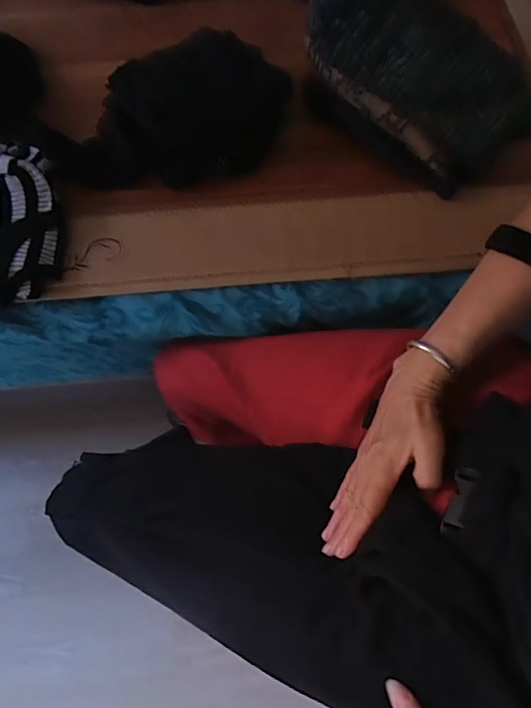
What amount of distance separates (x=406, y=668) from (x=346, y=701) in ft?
0.228

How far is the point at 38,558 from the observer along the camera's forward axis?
96.5 centimetres

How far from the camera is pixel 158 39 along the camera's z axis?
753 millimetres

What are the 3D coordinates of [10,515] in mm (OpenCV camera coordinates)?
(-545, 344, 992)

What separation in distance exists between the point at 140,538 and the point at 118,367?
0.948 feet

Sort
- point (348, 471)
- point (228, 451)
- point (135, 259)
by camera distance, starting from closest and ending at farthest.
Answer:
point (348, 471) < point (228, 451) < point (135, 259)

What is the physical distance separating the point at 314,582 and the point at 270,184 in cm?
46.8

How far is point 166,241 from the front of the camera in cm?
56.5

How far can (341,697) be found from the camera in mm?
384

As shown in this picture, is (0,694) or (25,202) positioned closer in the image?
(25,202)

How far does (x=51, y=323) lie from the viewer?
0.554m

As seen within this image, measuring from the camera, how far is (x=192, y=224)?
1.875ft

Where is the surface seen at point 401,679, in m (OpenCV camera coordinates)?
(0.103, 0.248, 0.354)

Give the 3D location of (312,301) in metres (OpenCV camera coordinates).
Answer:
(0.057, -0.064, 0.563)

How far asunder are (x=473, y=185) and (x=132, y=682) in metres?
1.047

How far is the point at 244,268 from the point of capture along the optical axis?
0.561 m

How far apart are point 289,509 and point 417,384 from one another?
171 mm

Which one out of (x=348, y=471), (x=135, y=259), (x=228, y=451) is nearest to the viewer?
(x=348, y=471)

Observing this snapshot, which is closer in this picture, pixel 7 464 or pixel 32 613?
pixel 32 613

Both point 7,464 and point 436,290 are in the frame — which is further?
point 7,464

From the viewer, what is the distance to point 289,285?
56.0 centimetres

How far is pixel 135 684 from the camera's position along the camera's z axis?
35.49 inches

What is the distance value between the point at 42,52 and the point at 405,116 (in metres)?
0.539
